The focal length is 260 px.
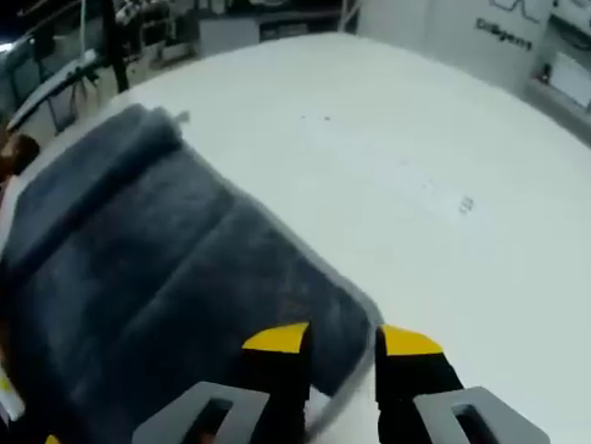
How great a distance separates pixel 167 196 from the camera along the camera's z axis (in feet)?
0.72

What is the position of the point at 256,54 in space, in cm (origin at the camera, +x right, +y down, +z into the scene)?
(-11.6, -42.3, 55.7)

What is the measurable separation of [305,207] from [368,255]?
0.07 meters

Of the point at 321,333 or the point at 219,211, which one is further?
the point at 219,211

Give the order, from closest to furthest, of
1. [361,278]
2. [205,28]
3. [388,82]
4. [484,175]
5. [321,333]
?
[321,333], [361,278], [484,175], [388,82], [205,28]

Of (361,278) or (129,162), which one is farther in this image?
(129,162)

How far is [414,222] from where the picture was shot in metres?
0.20

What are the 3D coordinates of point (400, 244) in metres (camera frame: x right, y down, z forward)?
(0.080, 0.018, 0.187)

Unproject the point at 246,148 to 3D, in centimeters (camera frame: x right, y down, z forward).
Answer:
(-5.5, -8.0, 27.4)

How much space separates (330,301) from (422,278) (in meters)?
0.07

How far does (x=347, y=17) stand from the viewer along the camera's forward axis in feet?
6.13

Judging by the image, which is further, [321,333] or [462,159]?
[462,159]

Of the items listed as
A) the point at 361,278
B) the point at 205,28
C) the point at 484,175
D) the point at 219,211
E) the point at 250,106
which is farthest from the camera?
the point at 205,28

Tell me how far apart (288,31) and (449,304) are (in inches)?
92.53

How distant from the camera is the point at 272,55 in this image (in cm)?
54.0

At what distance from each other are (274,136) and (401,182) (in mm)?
152

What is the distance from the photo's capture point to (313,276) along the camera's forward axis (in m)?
0.17

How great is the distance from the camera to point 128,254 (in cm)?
18.2

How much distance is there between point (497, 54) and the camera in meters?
1.31

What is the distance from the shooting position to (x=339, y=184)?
0.23 m

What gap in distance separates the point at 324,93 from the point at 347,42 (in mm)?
479

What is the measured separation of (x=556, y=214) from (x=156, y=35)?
4.82 m

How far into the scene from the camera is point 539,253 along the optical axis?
166 mm
